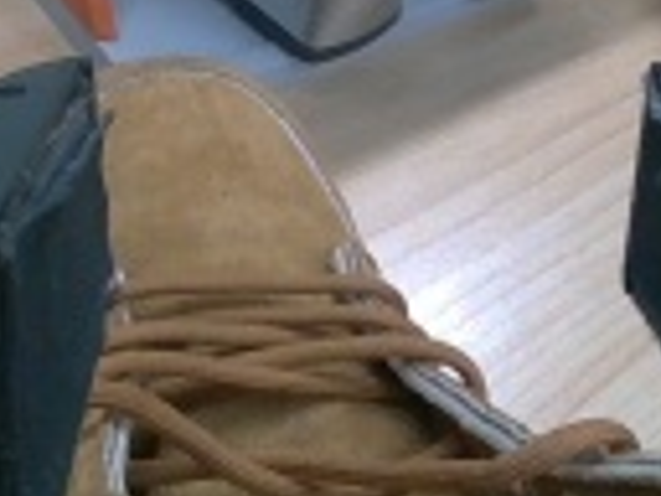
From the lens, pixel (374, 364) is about 7.8 inches away.
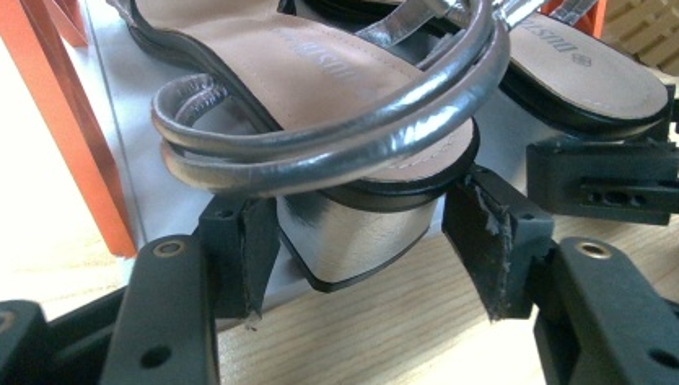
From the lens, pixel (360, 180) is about 2.7 inches away.
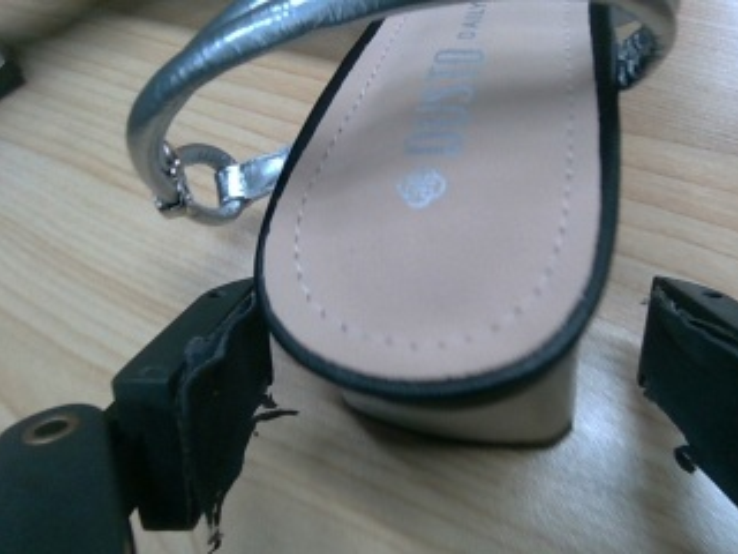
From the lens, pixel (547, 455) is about 3.9 inches away.
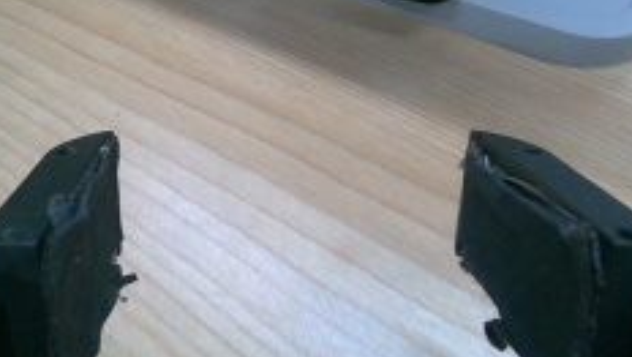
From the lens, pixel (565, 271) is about 2.9 inches away.
